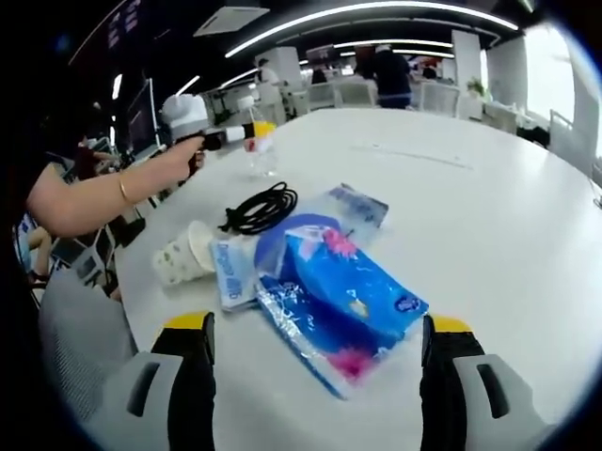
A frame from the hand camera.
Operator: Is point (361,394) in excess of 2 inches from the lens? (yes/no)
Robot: yes
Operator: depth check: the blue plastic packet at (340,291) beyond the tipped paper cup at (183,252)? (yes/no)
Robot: no
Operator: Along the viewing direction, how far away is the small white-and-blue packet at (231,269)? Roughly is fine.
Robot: The depth of the small white-and-blue packet at (231,269) is 21 centimeters.
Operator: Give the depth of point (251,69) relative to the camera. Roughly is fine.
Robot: In this image, the depth of point (251,69) is roughly 373 centimeters.
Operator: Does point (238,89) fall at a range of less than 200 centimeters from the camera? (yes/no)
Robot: no
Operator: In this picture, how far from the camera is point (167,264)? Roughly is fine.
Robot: The camera sees point (167,264) at a depth of 19 centimeters.
